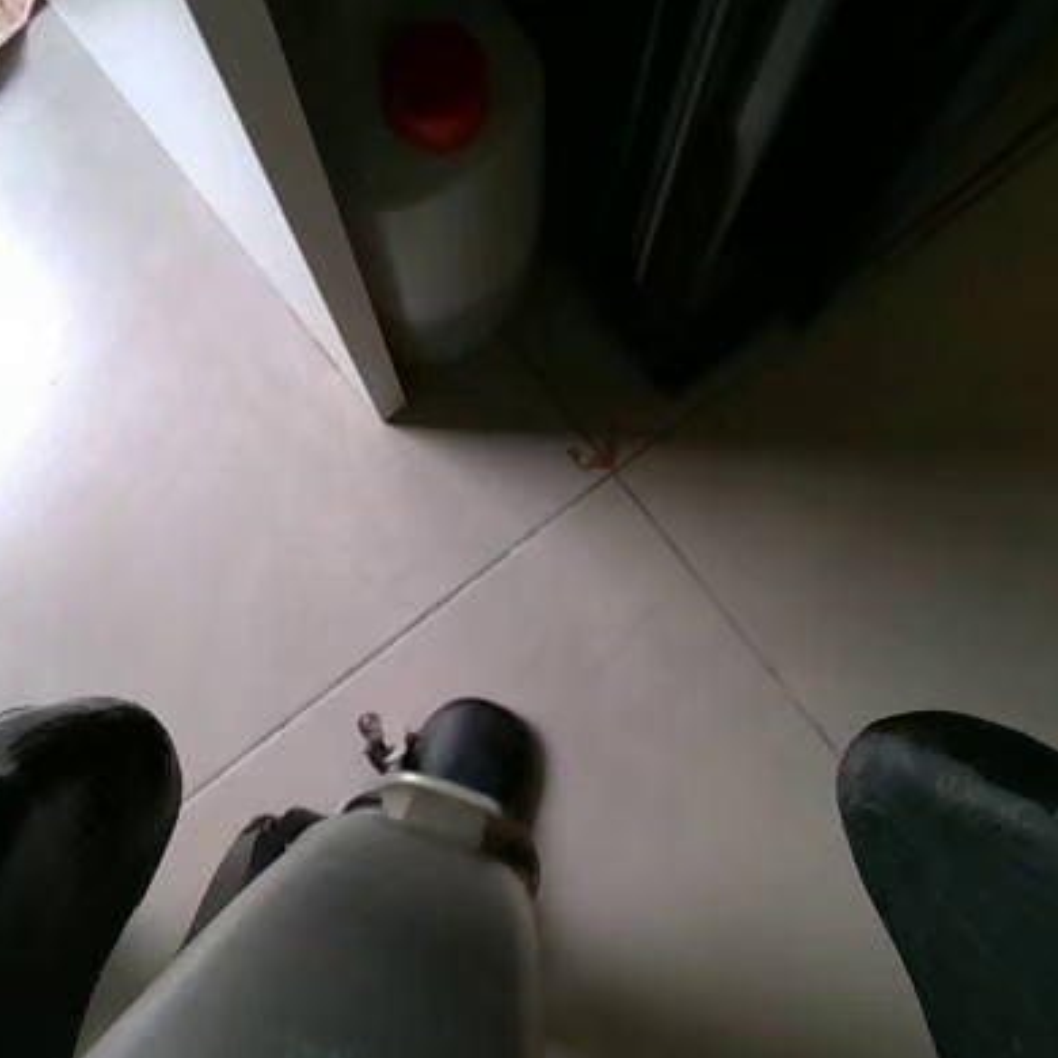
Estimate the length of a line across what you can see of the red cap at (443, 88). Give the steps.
Physical size ≈ 4.1 cm
Endpoints: (383, 88), (489, 88)
Size in the image = 489 − 383 = 106 px
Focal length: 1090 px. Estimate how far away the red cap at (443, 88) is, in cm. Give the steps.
Depth = focal length × physical size ÷ size in the image = 1090 × 4.1 ÷ 106 = 42.2 cm
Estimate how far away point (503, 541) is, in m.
0.64
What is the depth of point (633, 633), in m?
0.63
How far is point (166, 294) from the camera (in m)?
0.66
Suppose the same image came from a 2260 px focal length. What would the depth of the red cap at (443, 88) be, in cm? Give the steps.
Depth = focal length × physical size ÷ size in the image = 2260 × 4.1 ÷ 106 = 87.4 cm
